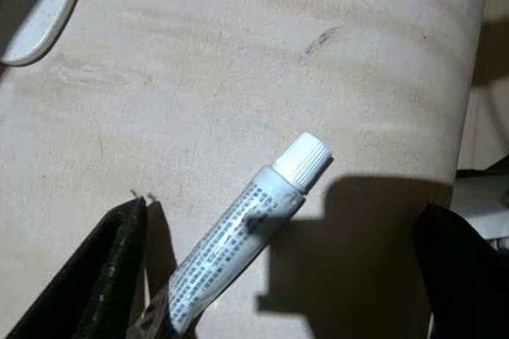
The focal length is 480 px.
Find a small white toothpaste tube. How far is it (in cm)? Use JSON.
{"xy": [240, 242], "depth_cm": 11.6}
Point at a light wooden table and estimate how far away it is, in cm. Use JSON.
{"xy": [285, 59], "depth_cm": 12.7}
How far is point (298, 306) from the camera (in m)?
0.122
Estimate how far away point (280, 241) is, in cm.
12.3
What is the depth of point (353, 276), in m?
0.122
